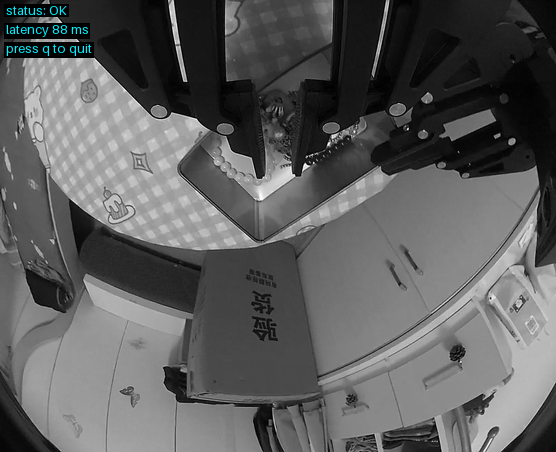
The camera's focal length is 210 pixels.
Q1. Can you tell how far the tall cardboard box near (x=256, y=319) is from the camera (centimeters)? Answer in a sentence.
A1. The photo places the tall cardboard box near (x=256, y=319) at a depth of 75.6 centimeters.

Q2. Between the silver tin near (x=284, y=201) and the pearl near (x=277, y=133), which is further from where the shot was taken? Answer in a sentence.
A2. In this photo, of the pearl near (x=277, y=133) and the silver tin near (x=284, y=201), the more distant one is the silver tin.

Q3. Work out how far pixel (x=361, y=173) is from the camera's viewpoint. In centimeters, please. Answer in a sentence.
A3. From where the picture was taken, pixel (x=361, y=173) is about 15.7 centimeters away.

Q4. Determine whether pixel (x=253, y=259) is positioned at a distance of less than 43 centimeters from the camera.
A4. no

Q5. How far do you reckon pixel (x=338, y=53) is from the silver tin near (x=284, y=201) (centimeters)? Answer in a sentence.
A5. The segment joining pixel (x=338, y=53) and the silver tin near (x=284, y=201) has a length of 15.9 centimeters.

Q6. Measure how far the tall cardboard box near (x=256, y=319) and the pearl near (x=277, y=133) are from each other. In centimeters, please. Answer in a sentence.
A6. The real-world distance between the tall cardboard box near (x=256, y=319) and the pearl near (x=277, y=133) is approximately 74.6 centimeters.

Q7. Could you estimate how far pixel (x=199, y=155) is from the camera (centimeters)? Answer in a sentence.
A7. The camera sees pixel (x=199, y=155) at a depth of 16.7 centimeters.

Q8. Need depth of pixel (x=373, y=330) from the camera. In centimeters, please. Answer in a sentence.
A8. Pixel (x=373, y=330) sits 58.3 centimeters from the camera.

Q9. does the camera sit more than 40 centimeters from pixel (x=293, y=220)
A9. no

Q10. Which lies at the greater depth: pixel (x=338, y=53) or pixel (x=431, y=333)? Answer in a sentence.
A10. Of pixel (x=338, y=53) and pixel (x=431, y=333), the more remote from the camera is pixel (x=431, y=333).

